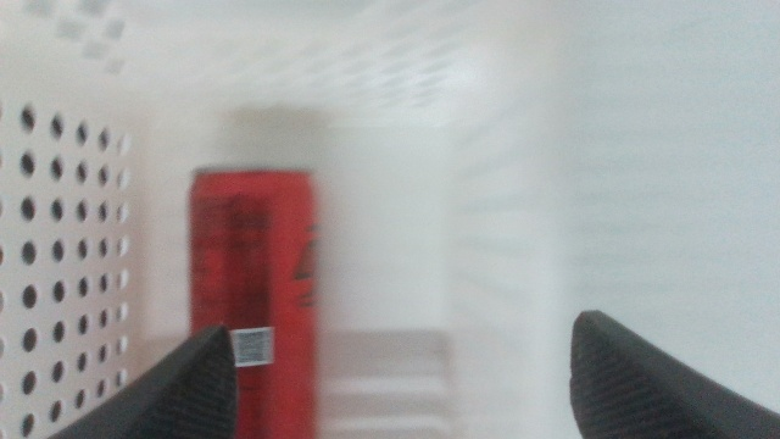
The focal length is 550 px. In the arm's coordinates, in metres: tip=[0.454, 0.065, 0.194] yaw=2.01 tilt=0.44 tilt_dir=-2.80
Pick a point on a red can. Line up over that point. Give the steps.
Red can: at (252, 231)
Going straight down, the gripper lands at: (387, 305)
Offset right in the picture ≈ -0.053 m
Offset up in the picture ≈ 0.035 m
Picture right, in the arm's axes = (cos(yaw), sin(yaw)) = (cos(2.01), sin(2.01)) = (-0.425, 0.905)
Picture up, in the arm's axes = (-sin(yaw), cos(yaw)) = (-0.905, -0.425)
Move = offset right · picture right + offset up · picture up = -0.053 · (-0.425, 0.905) + 0.035 · (-0.905, -0.425) = (-0.009, -0.063) m
New position = tip + move = (0.454, 0.065) + (-0.009, -0.063) = (0.445, 0.002) m
Length of the move = √((-0.009)² + (-0.063)²) = 0.064 m
Already lined up (within 0.02 m)? 0.064 ≥ 0.02, so no
